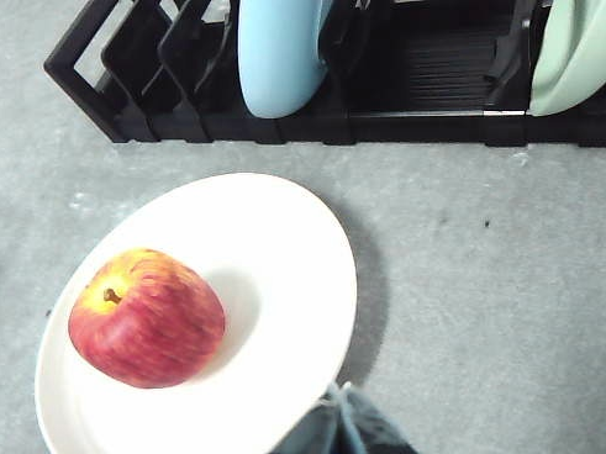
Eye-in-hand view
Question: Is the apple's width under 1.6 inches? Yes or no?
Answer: No

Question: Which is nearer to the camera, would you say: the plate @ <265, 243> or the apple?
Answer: The apple

